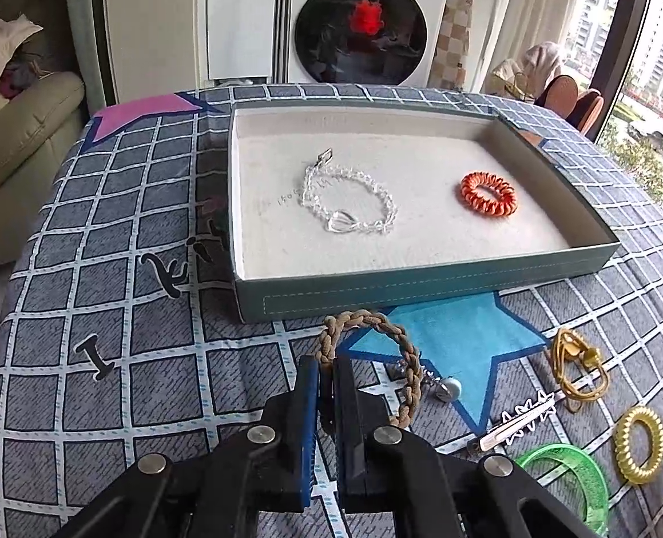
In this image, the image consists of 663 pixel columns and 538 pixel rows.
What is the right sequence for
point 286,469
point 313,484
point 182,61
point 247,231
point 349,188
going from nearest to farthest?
point 286,469 < point 313,484 < point 247,231 < point 349,188 < point 182,61

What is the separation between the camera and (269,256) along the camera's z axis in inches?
8.28

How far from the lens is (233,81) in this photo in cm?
117.6

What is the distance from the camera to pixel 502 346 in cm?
18.6

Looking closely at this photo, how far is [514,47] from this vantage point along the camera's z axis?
100.8cm

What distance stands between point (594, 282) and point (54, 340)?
387 mm

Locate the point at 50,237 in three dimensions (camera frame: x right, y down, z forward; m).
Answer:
(-0.212, -0.025, 0.204)

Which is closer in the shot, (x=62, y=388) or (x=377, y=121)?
(x=62, y=388)

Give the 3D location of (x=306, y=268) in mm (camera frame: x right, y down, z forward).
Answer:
(-15, 0, 206)

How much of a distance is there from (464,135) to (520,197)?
107 mm

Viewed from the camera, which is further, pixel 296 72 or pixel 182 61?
pixel 296 72

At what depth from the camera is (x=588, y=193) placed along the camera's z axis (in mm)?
338

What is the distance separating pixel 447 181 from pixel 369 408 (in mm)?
246

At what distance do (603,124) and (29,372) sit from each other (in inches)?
61.40

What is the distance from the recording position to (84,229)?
21.8cm

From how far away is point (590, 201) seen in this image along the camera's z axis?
0.325 meters

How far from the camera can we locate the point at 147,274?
19.7cm

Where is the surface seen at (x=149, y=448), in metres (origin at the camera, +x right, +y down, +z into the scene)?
(-0.083, 0.081, 0.130)

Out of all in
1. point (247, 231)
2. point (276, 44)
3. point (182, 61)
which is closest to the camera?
point (247, 231)

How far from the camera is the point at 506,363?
0.178 meters

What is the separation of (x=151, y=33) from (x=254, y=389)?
992 millimetres

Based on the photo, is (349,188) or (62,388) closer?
(62,388)

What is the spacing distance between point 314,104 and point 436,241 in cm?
17.5
